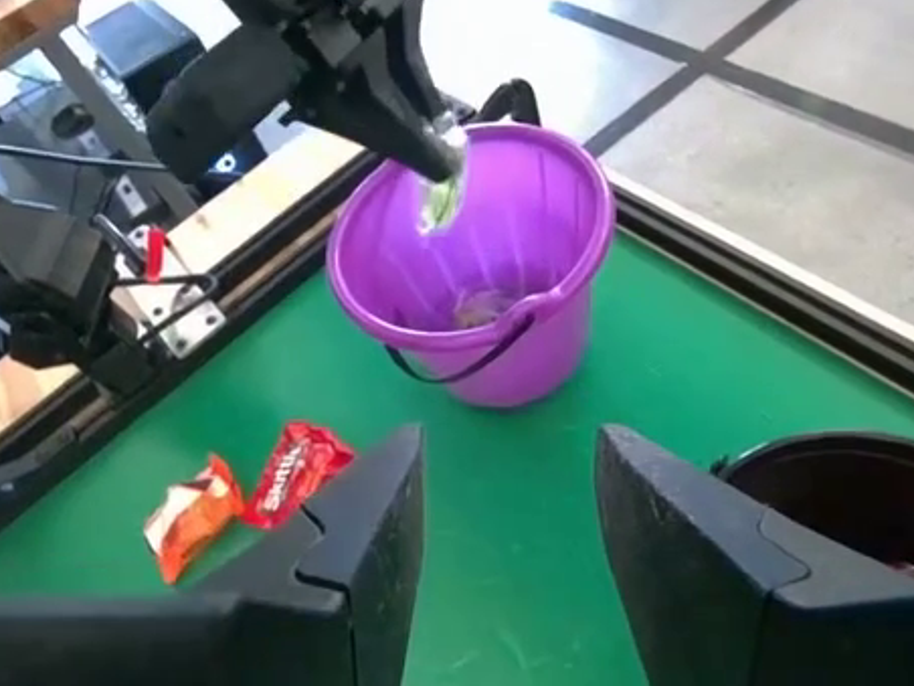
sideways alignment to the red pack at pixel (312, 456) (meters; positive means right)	-0.117
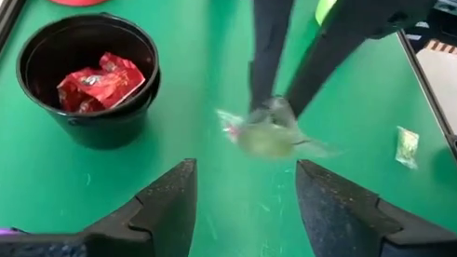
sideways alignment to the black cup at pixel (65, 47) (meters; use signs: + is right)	-0.205
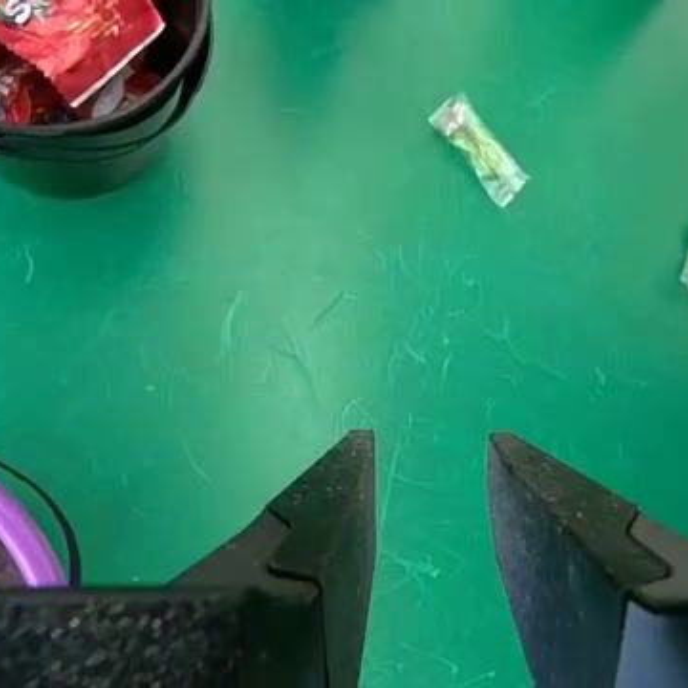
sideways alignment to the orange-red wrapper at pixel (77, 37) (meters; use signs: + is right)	-0.154
